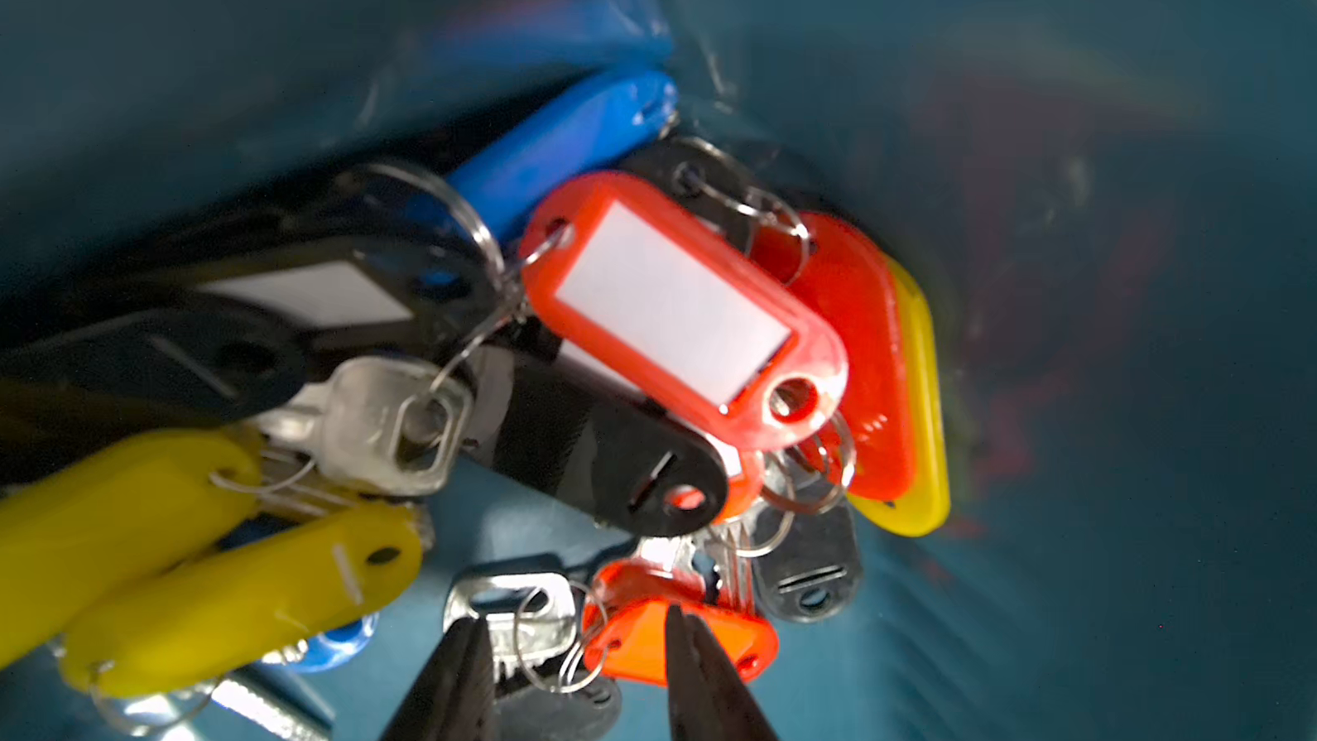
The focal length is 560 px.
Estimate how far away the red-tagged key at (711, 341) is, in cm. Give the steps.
Actual size ≈ 4.7 cm
Endpoints: (537, 208), (821, 425)
Size in pixels = √((821 − 537)² + (425 − 208)²) = 357 px
Distance from the camera = focal length × actual size ÷ size in pixels = 560 × 4.7 ÷ 357 = 7.4 cm
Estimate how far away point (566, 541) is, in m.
0.102
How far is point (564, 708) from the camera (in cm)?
11.4
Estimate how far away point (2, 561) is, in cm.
6.6
